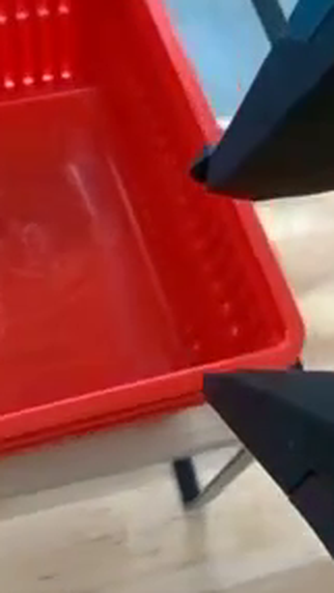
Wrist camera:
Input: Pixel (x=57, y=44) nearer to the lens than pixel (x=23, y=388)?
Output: No.
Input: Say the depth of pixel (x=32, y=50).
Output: It's 238mm away.
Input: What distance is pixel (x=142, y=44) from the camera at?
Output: Its depth is about 212mm.
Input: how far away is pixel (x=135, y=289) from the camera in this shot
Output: The depth is 224mm.
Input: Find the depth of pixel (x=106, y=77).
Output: Approximately 243mm.
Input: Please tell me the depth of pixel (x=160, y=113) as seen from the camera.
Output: The camera is 208mm from pixel (x=160, y=113).
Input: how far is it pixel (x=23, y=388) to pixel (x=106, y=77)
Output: My estimate is 115mm.
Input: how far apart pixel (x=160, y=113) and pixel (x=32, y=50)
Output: Roughly 62mm.
